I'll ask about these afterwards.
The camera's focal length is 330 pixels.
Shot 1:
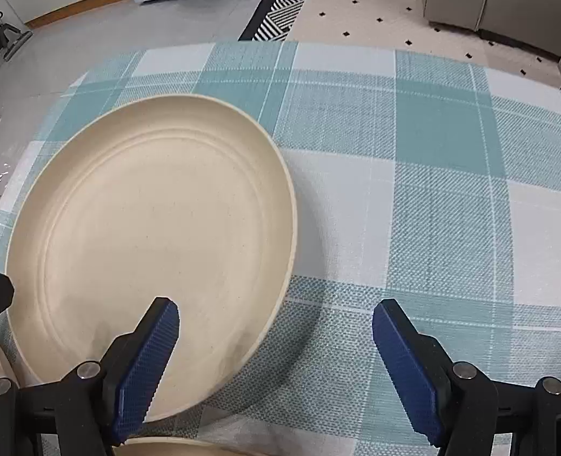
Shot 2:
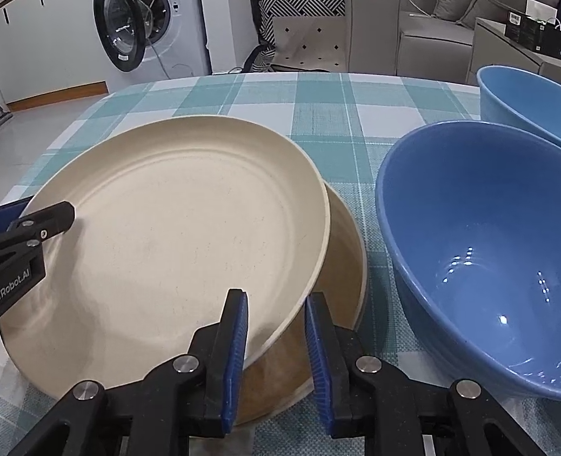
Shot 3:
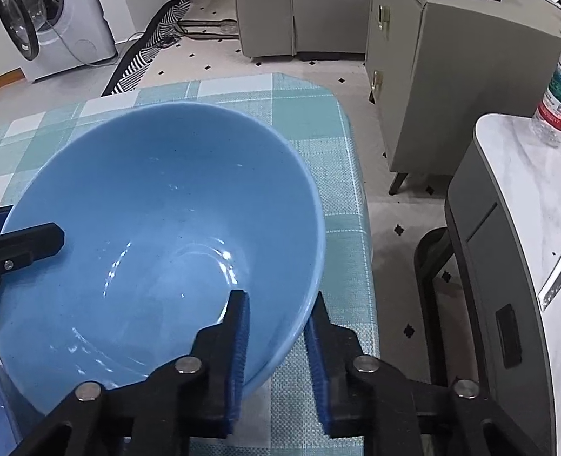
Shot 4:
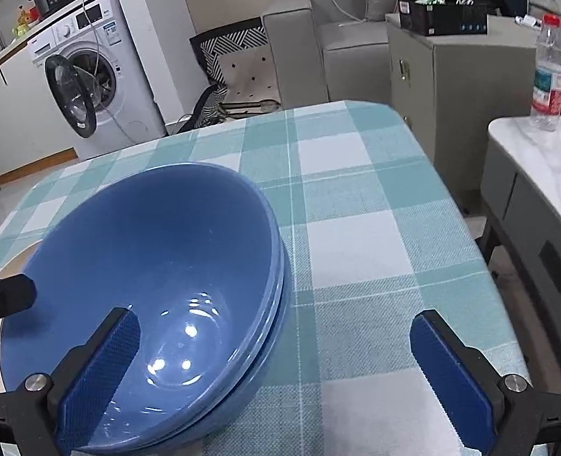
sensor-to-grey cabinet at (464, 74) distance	54.3 cm
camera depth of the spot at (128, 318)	9.9 cm
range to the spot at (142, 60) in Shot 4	135.5 cm
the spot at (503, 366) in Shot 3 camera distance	31.6 cm
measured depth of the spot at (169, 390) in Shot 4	18.4 cm
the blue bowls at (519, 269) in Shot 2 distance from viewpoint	17.0 cm
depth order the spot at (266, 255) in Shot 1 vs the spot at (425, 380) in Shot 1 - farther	The spot at (266, 255) in Shot 1
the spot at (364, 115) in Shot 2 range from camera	35.3 cm
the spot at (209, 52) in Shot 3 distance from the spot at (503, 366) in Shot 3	137.3 cm
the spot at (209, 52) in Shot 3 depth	119.6 cm
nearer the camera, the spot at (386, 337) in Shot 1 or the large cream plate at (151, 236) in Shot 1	The spot at (386, 337) in Shot 1
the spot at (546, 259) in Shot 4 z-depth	38.0 cm
